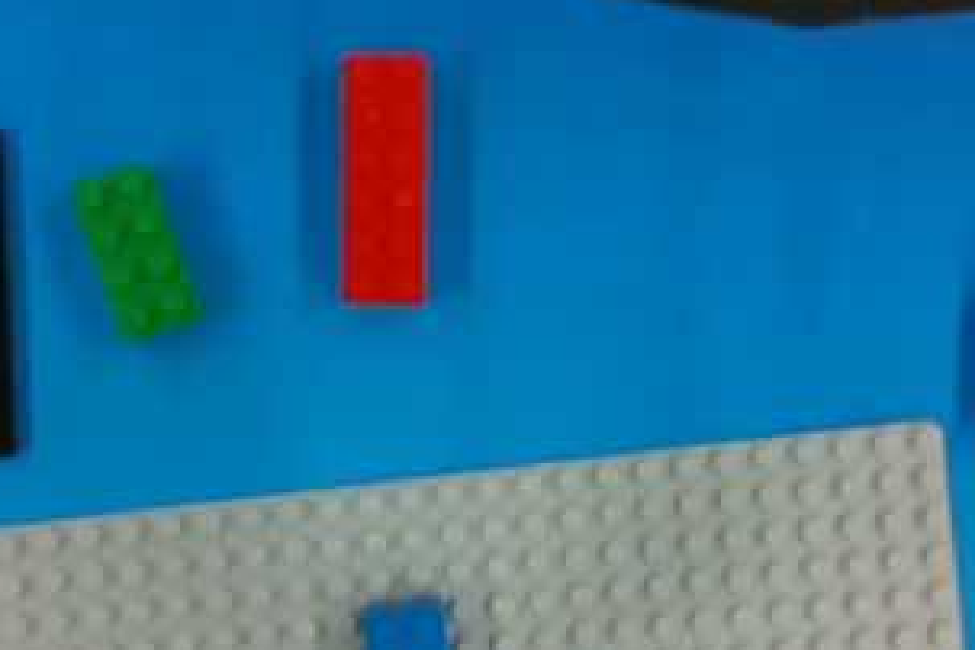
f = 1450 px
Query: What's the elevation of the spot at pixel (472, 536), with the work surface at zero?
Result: 0.000 m.
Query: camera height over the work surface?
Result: 0.290 m.
